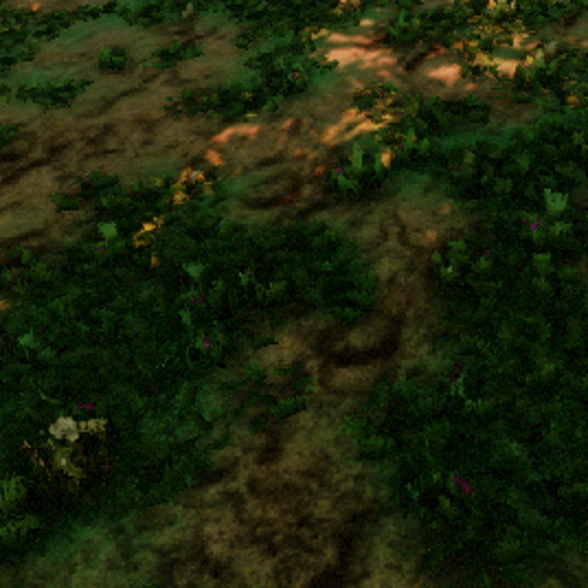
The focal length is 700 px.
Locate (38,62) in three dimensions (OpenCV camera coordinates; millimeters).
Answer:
(-4288, -4050, 13216)

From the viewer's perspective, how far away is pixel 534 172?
26.9ft

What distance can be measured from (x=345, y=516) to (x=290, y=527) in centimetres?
42

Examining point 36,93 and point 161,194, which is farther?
point 36,93

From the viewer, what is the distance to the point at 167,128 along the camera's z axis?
10.7m

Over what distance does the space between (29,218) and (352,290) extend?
14.8ft

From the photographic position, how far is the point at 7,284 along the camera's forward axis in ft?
27.8

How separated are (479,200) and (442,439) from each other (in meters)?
3.42

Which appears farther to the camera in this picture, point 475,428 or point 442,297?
point 442,297

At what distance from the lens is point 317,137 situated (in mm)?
9822

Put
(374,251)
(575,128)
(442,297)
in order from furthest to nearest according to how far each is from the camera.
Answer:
(575,128) → (374,251) → (442,297)

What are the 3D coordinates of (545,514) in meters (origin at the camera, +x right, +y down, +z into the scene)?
(1.88, 1.64, 5.00)

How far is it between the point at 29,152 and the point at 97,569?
7007 millimetres

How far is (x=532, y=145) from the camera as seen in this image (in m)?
8.67

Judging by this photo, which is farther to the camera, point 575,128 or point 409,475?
point 575,128

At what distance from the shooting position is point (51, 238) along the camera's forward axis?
914cm

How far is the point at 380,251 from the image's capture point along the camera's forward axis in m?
7.73

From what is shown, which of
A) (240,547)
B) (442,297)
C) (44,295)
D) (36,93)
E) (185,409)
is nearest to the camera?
(240,547)

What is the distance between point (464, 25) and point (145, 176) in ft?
19.8

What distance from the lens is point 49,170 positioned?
33.9 feet

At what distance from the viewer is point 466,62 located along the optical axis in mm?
10744

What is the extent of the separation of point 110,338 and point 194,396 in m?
1.30

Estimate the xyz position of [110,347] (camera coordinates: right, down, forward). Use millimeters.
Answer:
(-1710, 521, 7357)
